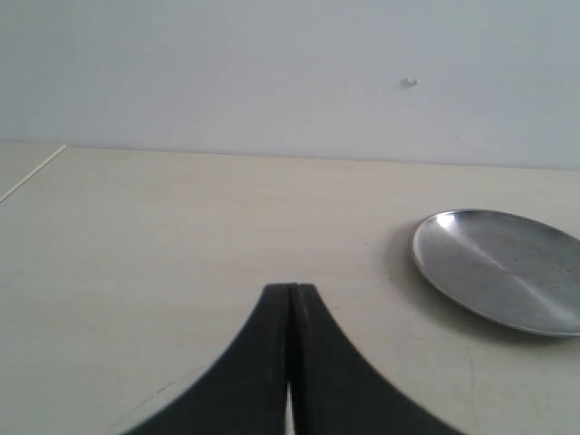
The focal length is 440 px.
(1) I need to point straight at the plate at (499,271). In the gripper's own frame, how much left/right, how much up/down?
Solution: Right by 21.5 centimetres, down by 16.1 centimetres.
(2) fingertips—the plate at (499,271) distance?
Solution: 40.7 centimetres.
